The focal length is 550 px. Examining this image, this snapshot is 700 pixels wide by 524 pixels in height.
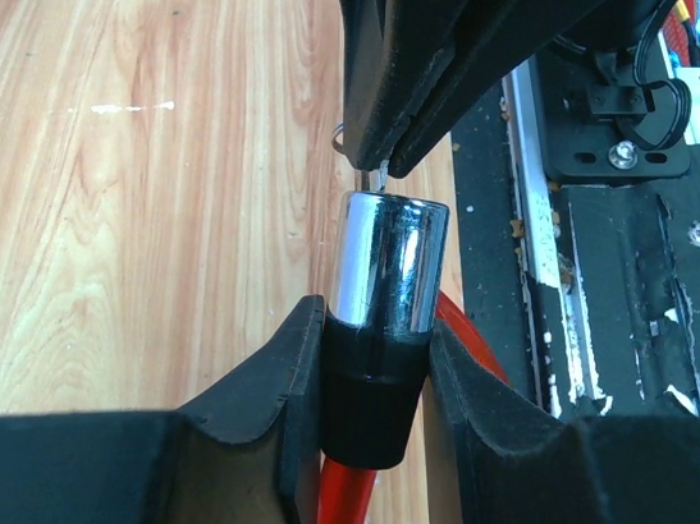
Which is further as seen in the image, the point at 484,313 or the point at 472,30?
the point at 484,313

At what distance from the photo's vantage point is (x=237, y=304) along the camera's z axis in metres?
0.249

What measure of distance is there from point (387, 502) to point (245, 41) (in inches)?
9.66

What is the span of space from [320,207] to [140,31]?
0.154m

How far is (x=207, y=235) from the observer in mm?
263

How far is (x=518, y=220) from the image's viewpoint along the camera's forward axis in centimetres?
27.5

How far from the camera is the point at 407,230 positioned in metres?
0.113

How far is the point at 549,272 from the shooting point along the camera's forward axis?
24.7 centimetres

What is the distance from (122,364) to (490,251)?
177 mm

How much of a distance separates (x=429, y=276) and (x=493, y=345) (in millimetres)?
151

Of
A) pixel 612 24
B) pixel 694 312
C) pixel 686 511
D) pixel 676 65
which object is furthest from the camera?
pixel 676 65

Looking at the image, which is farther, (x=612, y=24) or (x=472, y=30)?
(x=612, y=24)

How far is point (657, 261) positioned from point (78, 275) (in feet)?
0.866

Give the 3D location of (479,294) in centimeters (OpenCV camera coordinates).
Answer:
(6.3, 1.6, 26.5)

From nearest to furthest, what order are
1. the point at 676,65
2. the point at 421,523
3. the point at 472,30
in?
the point at 472,30, the point at 421,523, the point at 676,65

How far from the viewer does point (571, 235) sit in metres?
0.255

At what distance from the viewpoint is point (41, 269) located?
10.25 inches

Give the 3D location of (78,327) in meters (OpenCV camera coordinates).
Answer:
(-0.118, 0.029, 0.249)

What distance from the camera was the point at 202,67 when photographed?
0.989 feet

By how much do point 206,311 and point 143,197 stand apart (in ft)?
0.224

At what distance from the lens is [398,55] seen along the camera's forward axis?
82 millimetres

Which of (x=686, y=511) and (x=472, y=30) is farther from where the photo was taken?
(x=472, y=30)

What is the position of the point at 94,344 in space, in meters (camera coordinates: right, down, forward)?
(-0.110, 0.036, 0.245)
